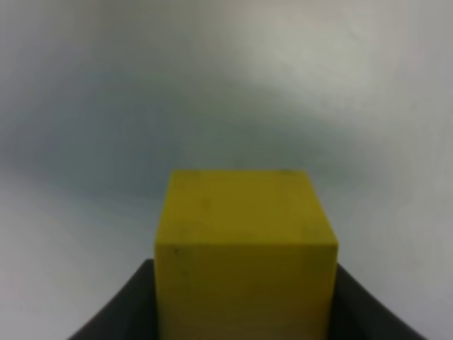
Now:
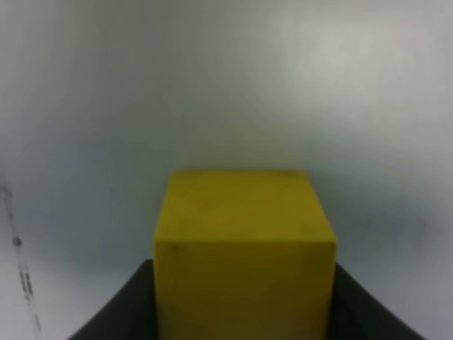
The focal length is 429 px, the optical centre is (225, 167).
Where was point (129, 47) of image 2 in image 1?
out of view
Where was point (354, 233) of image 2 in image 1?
[271, 125]
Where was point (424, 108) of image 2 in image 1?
[336, 18]
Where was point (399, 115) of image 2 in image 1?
[316, 22]
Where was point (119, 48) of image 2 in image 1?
out of view
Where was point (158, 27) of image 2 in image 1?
out of view
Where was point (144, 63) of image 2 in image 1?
out of view
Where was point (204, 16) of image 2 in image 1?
out of view
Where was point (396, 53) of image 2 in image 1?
out of view
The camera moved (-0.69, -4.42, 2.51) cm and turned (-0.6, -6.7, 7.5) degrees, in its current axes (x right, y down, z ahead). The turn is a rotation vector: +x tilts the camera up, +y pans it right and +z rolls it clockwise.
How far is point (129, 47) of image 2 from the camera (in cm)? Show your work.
In image 1: out of view, so can't triangulate
Estimated depth ~ 12.4 cm
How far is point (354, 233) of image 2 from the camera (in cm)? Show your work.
In image 1: (271, 125)
Lens distortion: small
Corrected for the turn = (271, 125) rotated by (0.6, 6.7, -7.5) degrees = (316, 111)
Shift in y = 111 - 233 = -122 px
Pixels from centre = 111 - 167 = -56 px
Depth = (focal length * move down - pixels from centre * move ahead) / shift = (429 * (-4.42) - (-56) * 2.51) / (-122) = (-1896.18 - (-140.56)) / (-122) = -1755.62 / (-122) = 14.4 cm
